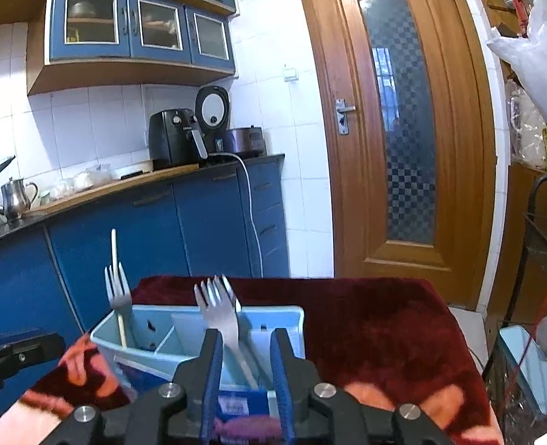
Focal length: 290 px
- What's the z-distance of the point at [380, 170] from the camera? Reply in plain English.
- The camera is 1.32 m from the point at [380, 170].
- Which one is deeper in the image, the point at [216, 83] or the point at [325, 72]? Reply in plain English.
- The point at [216, 83] sits farther back.
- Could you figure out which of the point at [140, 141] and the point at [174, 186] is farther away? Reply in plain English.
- The point at [140, 141], it's more distant.
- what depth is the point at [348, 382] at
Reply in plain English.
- Somewhere near 0.26 m.
